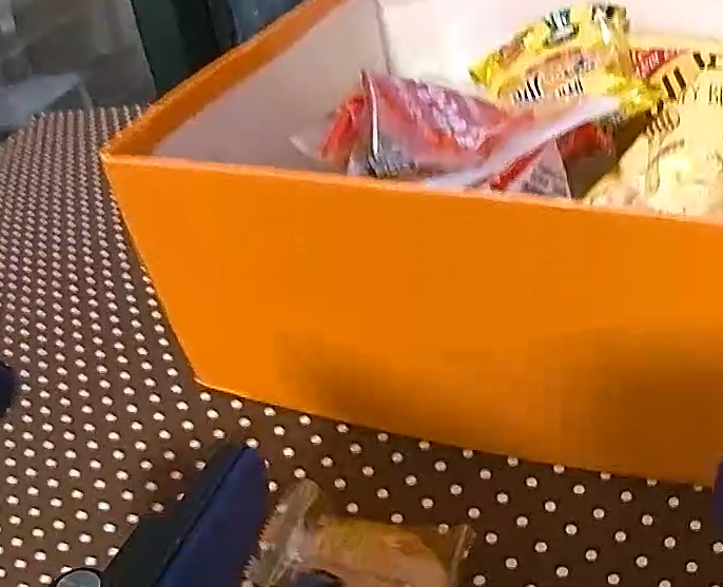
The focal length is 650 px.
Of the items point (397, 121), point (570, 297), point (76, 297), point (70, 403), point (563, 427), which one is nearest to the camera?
point (570, 297)

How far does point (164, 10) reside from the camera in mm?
625

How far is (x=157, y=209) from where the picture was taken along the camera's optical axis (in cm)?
20.5

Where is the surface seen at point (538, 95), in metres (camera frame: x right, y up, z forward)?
(0.077, 0.089, 0.272)

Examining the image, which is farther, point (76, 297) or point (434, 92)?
point (76, 297)

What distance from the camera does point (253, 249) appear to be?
0.645 feet

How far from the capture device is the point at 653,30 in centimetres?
30.1

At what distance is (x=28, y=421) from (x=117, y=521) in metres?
0.090

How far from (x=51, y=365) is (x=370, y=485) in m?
0.190

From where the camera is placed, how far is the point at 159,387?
0.940 ft

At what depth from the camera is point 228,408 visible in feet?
0.882

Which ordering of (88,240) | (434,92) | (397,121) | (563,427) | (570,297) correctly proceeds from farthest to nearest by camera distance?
(88,240)
(434,92)
(397,121)
(563,427)
(570,297)

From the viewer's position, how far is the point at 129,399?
0.284 metres

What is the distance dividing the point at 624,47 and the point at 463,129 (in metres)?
0.101

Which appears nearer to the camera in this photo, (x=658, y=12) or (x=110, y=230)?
(x=658, y=12)

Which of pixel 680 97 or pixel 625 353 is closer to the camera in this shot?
pixel 625 353

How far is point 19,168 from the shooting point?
1.711 ft

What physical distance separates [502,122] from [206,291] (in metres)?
0.130

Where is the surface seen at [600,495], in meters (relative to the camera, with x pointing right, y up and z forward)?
(0.079, -0.070, 0.204)

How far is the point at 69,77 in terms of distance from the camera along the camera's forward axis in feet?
2.910

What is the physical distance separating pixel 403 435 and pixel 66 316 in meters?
0.213

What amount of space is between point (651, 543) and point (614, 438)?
0.039 metres

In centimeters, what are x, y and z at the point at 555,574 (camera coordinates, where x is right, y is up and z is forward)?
(5.9, -9.1, 18.7)
